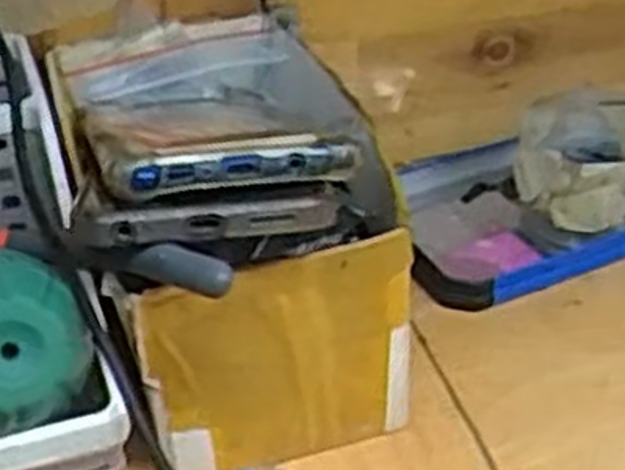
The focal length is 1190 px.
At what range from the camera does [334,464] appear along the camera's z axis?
0.437m

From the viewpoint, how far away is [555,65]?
0.574m

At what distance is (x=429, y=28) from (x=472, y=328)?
0.148m

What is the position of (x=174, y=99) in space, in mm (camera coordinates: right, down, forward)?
(-59, -59, 521)

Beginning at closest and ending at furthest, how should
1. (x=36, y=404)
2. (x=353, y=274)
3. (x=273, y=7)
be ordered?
1. (x=36, y=404)
2. (x=353, y=274)
3. (x=273, y=7)

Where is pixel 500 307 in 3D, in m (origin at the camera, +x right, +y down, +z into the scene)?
(0.079, 0.031, 0.496)

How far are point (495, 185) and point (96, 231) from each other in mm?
262

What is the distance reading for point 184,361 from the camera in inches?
15.52

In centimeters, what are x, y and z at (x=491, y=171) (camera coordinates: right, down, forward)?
(8.6, -3.1, 56.9)

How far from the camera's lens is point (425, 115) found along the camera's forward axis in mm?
575

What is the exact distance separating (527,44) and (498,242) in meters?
0.102

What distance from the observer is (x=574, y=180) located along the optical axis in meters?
0.495

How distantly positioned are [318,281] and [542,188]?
0.158 m

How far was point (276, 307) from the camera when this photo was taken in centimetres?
38.8

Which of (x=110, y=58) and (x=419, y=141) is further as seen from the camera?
(x=419, y=141)

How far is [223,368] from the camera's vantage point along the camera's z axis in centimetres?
40.0

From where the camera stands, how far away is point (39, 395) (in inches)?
13.35

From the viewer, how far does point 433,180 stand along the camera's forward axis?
0.569 m

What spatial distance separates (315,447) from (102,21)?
0.203 m

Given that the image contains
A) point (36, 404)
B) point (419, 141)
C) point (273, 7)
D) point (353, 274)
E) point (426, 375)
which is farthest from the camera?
point (419, 141)

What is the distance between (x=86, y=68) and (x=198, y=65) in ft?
0.152

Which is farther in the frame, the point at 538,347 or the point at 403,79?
the point at 403,79
